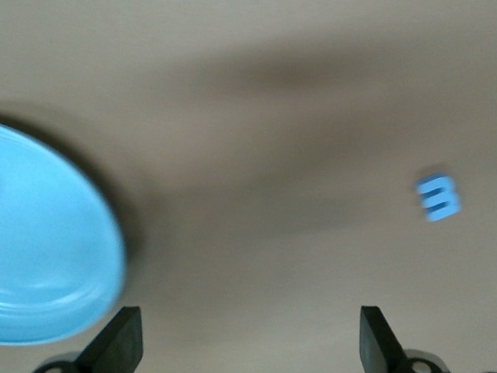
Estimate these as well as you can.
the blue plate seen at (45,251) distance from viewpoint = 291mm
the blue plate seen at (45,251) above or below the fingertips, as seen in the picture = above
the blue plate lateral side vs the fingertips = left
